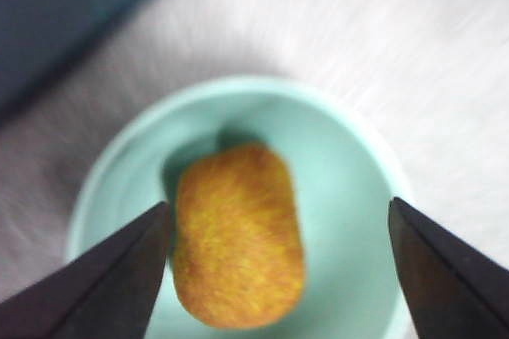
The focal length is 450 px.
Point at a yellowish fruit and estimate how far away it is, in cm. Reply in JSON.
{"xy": [239, 233], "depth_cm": 16.2}
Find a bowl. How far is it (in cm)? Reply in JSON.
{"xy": [350, 163], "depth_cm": 18.7}
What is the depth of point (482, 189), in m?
0.24
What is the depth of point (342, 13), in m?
0.23
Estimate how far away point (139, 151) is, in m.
0.18
